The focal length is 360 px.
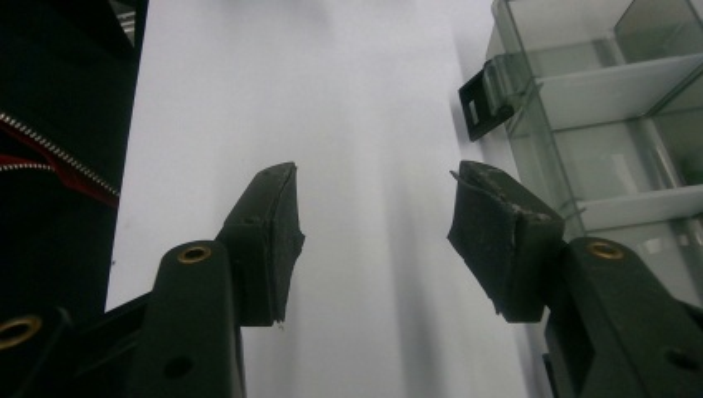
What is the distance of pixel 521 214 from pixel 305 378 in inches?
4.43

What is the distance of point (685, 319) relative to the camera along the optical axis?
0.183 feet

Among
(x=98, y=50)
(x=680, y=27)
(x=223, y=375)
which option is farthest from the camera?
(x=98, y=50)

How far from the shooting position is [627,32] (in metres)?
0.169

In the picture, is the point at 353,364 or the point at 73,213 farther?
the point at 73,213

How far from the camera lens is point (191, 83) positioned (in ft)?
0.682

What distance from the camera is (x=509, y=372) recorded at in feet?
0.448

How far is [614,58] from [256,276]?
19.6cm

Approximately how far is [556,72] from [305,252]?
15.0 cm

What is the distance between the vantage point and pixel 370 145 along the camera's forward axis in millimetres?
178

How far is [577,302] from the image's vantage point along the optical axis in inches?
2.58

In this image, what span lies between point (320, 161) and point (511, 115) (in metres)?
0.088

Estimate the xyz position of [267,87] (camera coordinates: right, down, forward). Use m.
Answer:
(-0.046, -0.062, 0.199)

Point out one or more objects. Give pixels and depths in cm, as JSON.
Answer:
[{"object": "box", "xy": [614, 106], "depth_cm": 15.2}]

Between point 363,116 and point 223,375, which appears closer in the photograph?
point 223,375

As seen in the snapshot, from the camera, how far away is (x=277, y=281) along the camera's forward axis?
8.2 centimetres

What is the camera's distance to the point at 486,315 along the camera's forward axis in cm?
14.4

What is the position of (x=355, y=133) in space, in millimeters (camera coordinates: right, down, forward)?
(2, -33, 181)
